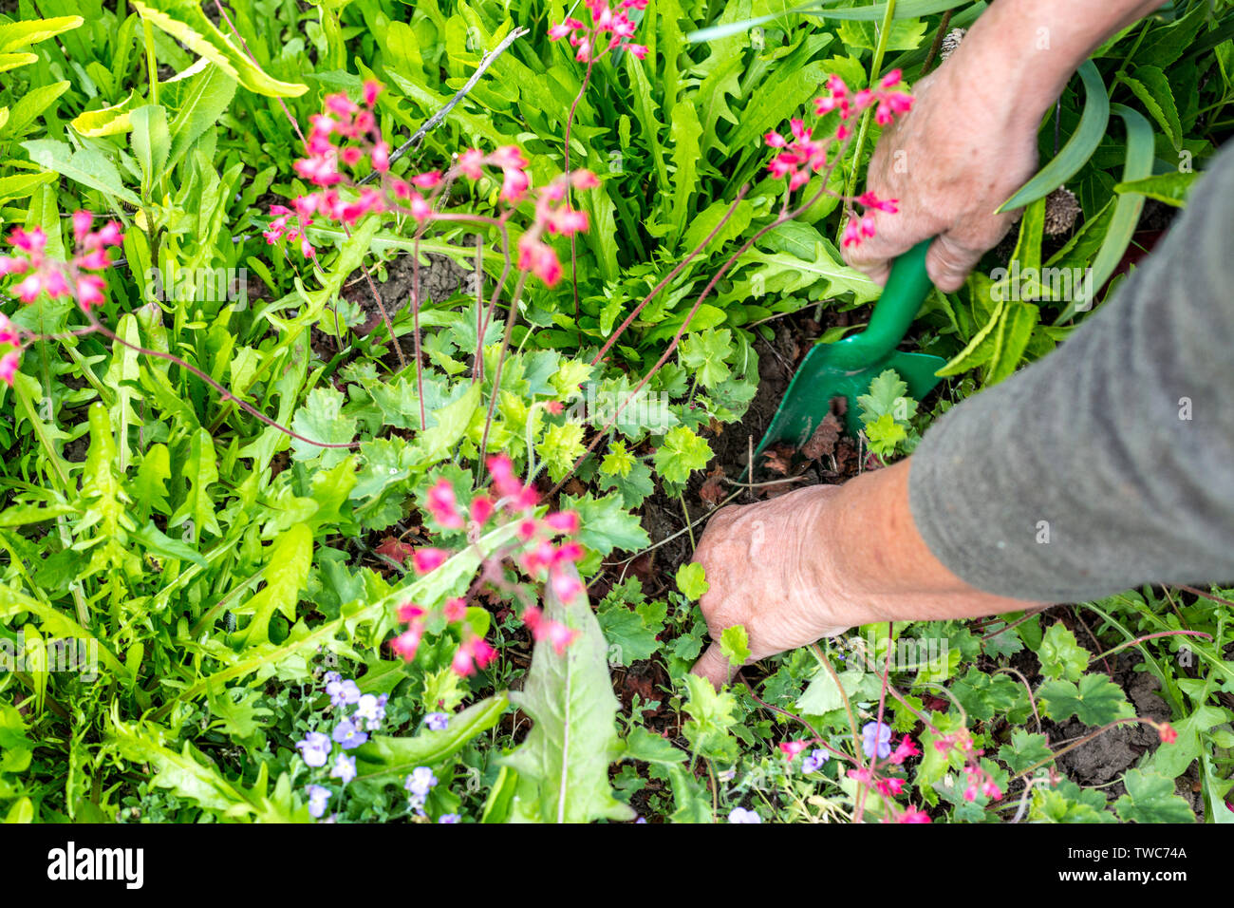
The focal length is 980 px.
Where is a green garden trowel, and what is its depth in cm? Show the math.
Location: (860, 358)
Edges: (757, 455), (929, 239)
Span in the image = √((929 − 757)² + (455 − 239)²) = 276 px
True span ≈ 15.5 cm
Depth = focal length × true span ÷ span in the image = 980 × 15.5 ÷ 276 = 55.0 cm
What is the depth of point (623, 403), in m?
0.480
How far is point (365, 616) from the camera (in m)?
0.414
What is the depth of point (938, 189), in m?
0.433
